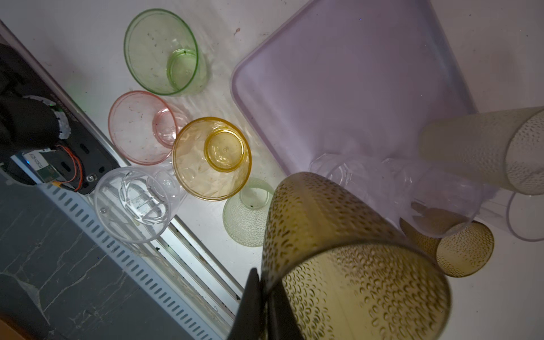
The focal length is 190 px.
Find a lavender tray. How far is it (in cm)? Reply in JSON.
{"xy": [353, 74], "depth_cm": 26.5}
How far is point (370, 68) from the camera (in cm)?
26.4
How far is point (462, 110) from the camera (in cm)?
27.9
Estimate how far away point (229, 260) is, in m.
0.33
